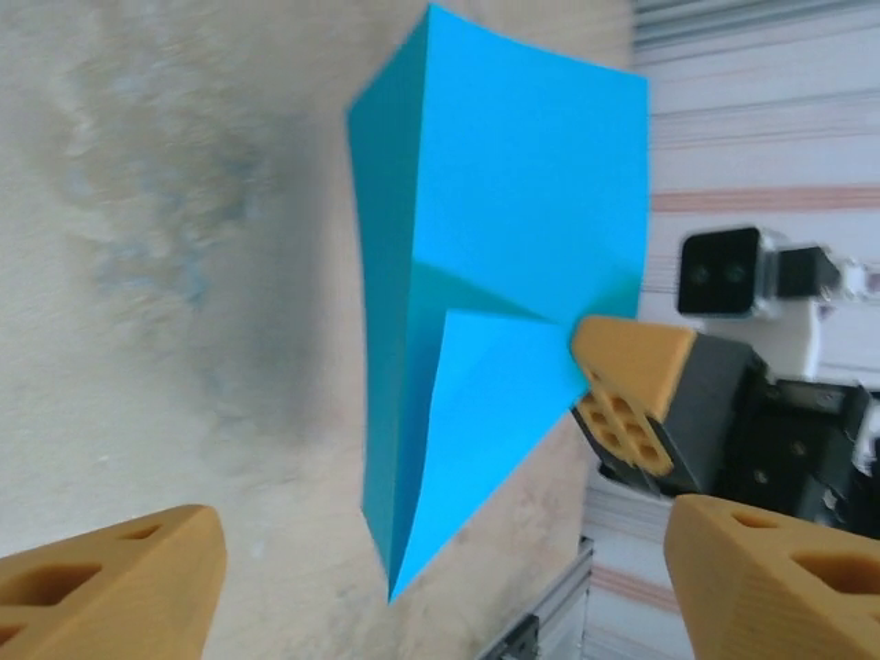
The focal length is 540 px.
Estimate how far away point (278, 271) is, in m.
0.251
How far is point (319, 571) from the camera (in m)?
0.295
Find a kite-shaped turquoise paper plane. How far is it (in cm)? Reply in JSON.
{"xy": [499, 150], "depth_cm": 18.2}
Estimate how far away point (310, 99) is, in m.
0.257
